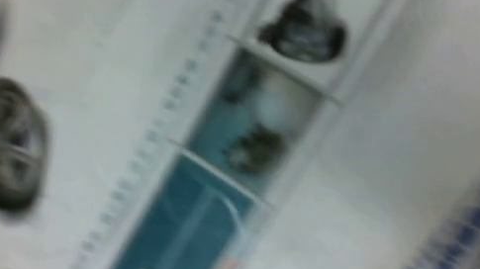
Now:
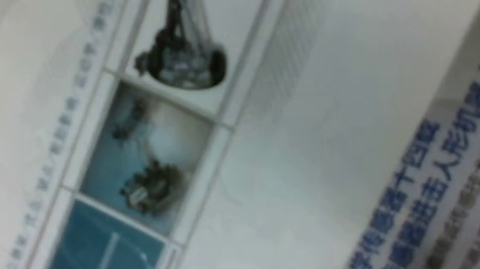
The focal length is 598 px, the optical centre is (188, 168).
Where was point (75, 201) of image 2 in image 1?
[180, 155]
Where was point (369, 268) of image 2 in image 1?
[438, 247]
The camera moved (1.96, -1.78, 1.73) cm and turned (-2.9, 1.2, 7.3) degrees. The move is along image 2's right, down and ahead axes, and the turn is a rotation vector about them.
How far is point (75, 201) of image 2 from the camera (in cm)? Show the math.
Match in image 1: (180, 155)
Lens distortion: small
Corrected for the turn = (180, 155) rotated by (2.9, -1.2, -7.3) degrees = (164, 127)
Shift in x = 164 - 75 = 89 px
Pixels from centre = 164 - 188 = -24 px
Depth = (focal length × move right - pixels from centre × move ahead) / shift = (598 × 1.96 - (-24) × 1.73) / 89 = (1172.08 - (-41.52)) / 89 = 1213.6 / 89 = 13.6 cm
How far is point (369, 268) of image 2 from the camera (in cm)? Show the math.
Match in image 1: (438, 247)
Lens distortion: small
Corrected for the turn = (438, 247) rotated by (2.9, -1.2, -7.3) degrees = (428, 185)
Shift in y = 185 - 268 = -83 px
Pixels from centre = 185 - 168 = 17 px
Depth = (focal length × move down - pixels from centre × move ahead) / shift = (598 × (-1.78) - 17 × 1.73) / (-83) = (-1064.44 - 29.41) / (-83) = -1093.85 / (-83) = 13.2 cm
